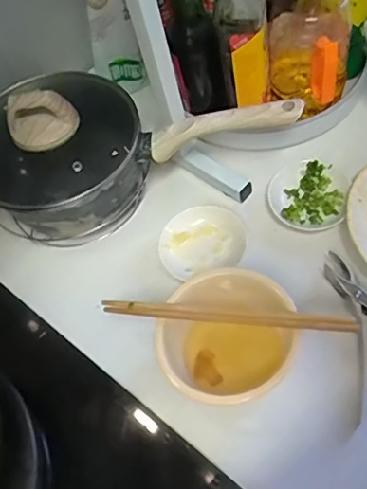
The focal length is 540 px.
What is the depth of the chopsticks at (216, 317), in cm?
49.4
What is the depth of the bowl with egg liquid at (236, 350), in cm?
51.5
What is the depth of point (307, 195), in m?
0.616
